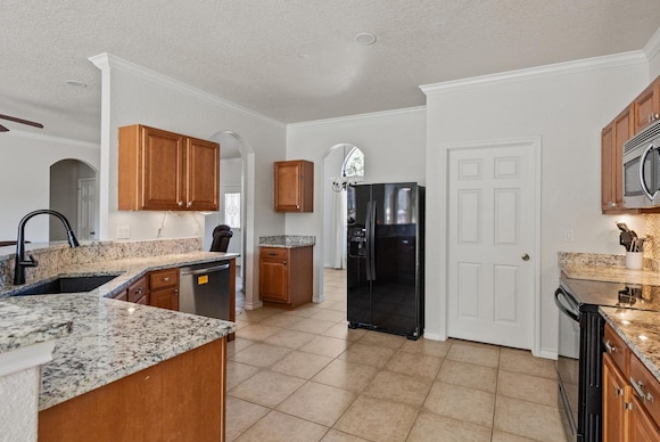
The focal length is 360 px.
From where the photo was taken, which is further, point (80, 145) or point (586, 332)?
point (80, 145)

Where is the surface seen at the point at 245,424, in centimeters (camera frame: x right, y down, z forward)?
(-53, 127, 227)

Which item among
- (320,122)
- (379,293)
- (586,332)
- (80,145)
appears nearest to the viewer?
(586,332)

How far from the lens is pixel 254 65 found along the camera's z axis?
3.37 meters

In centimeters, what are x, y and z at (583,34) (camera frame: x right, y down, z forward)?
(192, -141, 264)

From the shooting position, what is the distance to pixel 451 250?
3726 millimetres

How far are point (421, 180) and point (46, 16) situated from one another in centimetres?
382

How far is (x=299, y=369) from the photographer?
10.0 feet

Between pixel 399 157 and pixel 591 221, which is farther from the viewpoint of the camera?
pixel 399 157

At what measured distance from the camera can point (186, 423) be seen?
1101 mm

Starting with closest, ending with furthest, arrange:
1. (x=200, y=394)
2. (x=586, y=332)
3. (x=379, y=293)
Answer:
1. (x=200, y=394)
2. (x=586, y=332)
3. (x=379, y=293)

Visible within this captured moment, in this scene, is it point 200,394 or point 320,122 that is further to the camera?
point 320,122

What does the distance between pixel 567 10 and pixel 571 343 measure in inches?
84.5

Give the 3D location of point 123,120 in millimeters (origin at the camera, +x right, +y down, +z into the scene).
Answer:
(-1887, -924, 3335)

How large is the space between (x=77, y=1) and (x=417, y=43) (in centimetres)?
241

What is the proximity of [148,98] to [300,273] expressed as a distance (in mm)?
2814

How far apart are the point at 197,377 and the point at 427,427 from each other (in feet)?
5.52

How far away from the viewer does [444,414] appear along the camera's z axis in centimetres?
236

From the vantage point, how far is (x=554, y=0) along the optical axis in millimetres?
2246

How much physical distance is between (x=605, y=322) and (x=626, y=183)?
1013 mm

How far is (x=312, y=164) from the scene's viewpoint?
5.29 metres

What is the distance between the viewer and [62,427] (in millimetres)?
819

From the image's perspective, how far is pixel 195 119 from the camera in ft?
13.3
